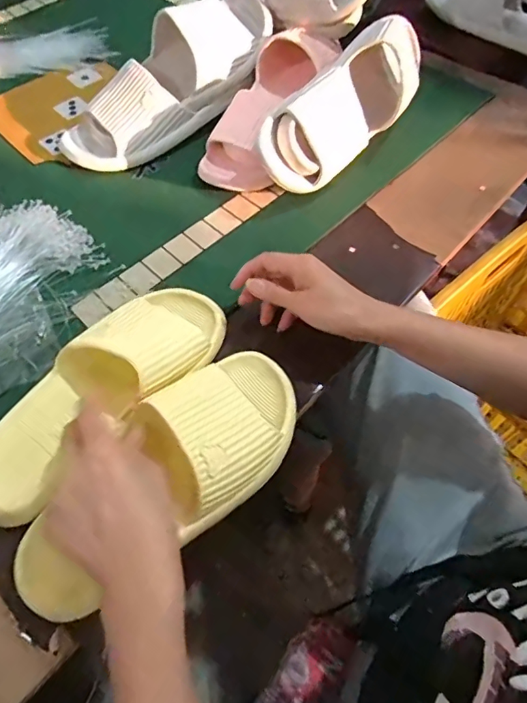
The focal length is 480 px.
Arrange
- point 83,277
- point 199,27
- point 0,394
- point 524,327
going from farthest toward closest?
point 524,327, point 199,27, point 83,277, point 0,394

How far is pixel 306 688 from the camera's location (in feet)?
1.753

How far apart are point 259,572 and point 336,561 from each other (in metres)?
0.132

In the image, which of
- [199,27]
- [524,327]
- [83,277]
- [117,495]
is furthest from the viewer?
[524,327]

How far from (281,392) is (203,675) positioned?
57.0cm

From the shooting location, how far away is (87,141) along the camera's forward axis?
0.610 meters

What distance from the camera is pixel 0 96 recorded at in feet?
2.217

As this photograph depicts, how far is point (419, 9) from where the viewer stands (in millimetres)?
745

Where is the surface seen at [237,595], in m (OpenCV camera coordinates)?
(-0.046, 0.394, 0.843)

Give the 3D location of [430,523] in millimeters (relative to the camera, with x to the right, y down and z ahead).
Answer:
(159, 162, 494)

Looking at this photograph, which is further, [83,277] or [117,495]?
[83,277]

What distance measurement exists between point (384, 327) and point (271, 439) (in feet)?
0.439

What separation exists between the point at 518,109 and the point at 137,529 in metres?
0.703

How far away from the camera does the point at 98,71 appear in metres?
0.701

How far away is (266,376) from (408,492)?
19.2 centimetres

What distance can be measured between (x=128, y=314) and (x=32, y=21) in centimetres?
75.6

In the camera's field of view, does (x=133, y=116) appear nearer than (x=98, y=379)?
No

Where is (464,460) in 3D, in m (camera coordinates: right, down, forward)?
(0.200, 0.105, 0.507)

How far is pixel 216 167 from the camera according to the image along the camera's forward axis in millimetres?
574

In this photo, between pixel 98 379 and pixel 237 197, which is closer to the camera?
pixel 98 379

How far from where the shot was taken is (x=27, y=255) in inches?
19.88

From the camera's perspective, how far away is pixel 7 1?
88.9 cm

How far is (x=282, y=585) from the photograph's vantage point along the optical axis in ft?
2.795
